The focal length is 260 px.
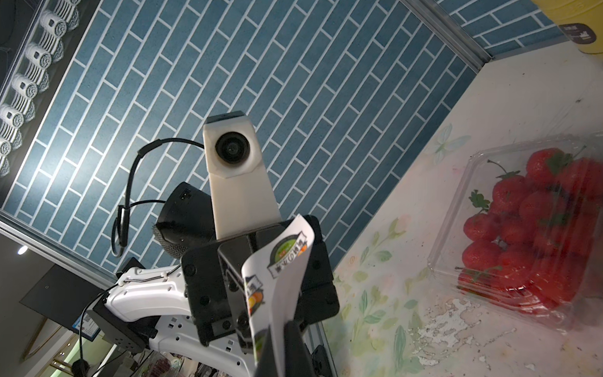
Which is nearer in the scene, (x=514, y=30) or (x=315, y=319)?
(x=315, y=319)

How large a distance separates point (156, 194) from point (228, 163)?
0.610m

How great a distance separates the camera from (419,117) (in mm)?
736

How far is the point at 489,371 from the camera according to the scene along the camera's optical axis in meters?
0.332

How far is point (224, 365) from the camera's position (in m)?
0.417

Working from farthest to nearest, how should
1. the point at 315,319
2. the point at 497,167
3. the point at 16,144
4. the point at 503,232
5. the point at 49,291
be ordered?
1. the point at 49,291
2. the point at 16,144
3. the point at 497,167
4. the point at 503,232
5. the point at 315,319

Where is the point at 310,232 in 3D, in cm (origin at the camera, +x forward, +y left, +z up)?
(11.8, -0.3, -1.8)

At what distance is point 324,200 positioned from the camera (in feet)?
2.463

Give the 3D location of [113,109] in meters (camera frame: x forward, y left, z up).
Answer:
(0.617, 0.481, 0.188)

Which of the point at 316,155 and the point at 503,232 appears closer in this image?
the point at 503,232

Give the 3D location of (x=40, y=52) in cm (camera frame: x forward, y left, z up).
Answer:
(55.5, 61.9, 30.1)

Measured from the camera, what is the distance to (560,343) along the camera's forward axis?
0.296 meters

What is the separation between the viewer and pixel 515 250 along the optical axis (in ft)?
1.069

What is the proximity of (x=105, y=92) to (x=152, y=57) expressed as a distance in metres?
0.146

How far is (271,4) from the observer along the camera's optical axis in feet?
2.054

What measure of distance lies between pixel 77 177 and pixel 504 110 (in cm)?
99.4

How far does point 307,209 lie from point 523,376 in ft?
1.683

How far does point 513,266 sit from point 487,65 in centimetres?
53.9

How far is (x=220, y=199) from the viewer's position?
0.567 ft

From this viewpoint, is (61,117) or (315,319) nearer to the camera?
(315,319)

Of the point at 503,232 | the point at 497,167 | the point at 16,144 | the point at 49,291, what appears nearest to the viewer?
the point at 503,232

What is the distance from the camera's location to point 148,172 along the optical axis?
65.8 centimetres

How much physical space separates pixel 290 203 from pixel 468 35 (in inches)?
23.23
